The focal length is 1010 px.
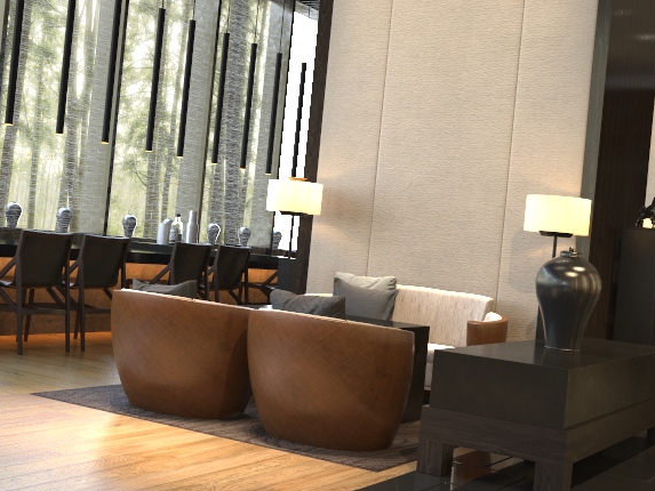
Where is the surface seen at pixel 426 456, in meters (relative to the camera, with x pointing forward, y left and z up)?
(4.22, -0.41, -0.88)

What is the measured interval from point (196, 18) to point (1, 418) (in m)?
7.40

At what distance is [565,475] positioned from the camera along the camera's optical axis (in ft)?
13.0

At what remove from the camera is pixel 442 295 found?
6.50m

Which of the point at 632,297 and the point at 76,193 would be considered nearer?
the point at 632,297

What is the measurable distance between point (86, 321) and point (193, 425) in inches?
150

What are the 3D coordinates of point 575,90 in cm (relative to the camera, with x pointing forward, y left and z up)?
(630, -154, 96)

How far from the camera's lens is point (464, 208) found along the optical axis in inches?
261

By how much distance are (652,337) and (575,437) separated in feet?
8.96

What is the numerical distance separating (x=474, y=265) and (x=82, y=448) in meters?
3.23

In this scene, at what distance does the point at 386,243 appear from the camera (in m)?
6.93

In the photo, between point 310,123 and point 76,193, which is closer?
point 310,123

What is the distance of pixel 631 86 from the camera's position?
671 cm

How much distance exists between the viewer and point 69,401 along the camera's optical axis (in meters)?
5.11

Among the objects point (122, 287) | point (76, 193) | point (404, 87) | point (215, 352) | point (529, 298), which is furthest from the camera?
point (76, 193)

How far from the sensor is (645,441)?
555cm

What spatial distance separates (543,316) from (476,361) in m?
0.84

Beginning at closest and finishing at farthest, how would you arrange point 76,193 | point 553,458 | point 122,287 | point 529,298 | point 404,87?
point 553,458, point 529,298, point 404,87, point 122,287, point 76,193

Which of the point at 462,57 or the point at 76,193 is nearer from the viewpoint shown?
the point at 462,57

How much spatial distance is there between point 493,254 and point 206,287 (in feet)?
9.22

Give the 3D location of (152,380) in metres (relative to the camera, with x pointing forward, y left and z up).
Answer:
(4.92, 0.85, -0.66)

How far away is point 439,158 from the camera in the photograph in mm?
6750

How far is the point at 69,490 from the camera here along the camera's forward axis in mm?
3451
